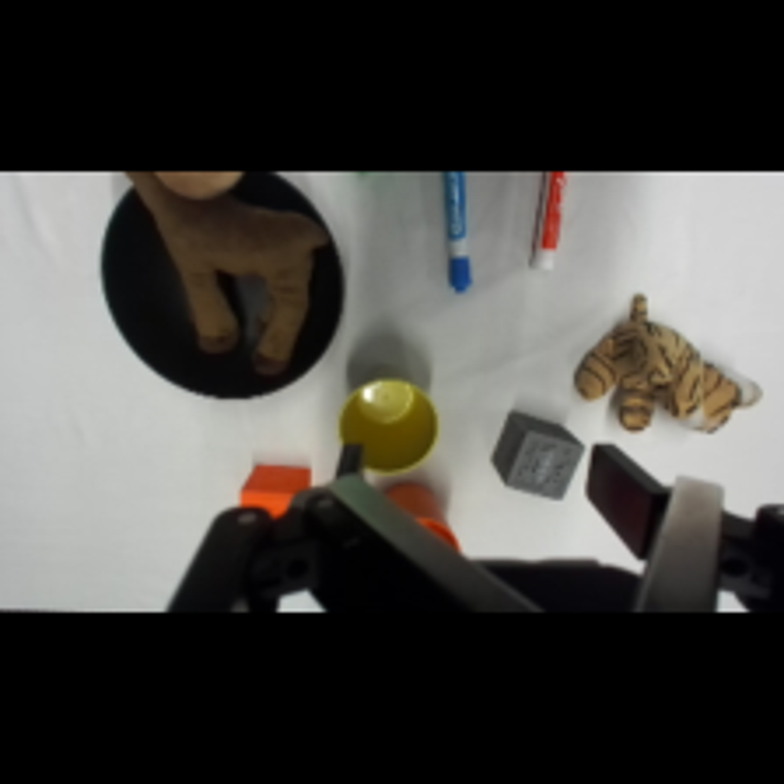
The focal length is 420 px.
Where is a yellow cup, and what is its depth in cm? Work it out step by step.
Pixel: (390, 425)
Edge pixels: (388, 379), (388, 474)
Span in the image = 474 - 379 = 95 px
True span ≈ 8.8 cm
Depth = focal length × true span / span in the image = 420 × 8.8 / 95 = 38.9 cm
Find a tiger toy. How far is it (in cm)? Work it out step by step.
Pixel: (663, 376)
Edge pixels: (602, 338), (715, 427)
Span in the image = √((715 - 602)² + (427 - 338)²) = 144 px
True span ≈ 12.7 cm
Depth = focal length × true span / span in the image = 420 × 12.7 / 144 = 37.0 cm
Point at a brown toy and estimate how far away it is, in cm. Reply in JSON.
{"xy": [236, 264], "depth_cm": 28.9}
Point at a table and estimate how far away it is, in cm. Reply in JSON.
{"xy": [736, 264], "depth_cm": 38.5}
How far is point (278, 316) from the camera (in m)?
0.326
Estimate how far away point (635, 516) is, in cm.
12.1
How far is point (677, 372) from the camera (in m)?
0.371
